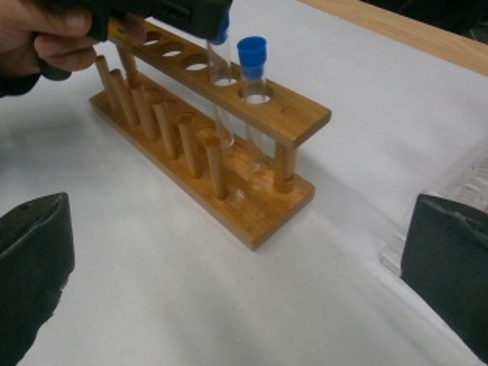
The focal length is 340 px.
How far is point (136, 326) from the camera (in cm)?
21.6
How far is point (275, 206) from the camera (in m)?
0.25
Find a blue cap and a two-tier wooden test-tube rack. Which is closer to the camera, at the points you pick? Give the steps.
Blue cap: pixel (251, 45), depth ≈ 18.7 cm
Two-tier wooden test-tube rack: pixel (251, 201), depth ≈ 25.1 cm
Compare the depths: 18.7 < 25.1
Closer to the camera: blue cap
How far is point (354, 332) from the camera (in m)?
0.20
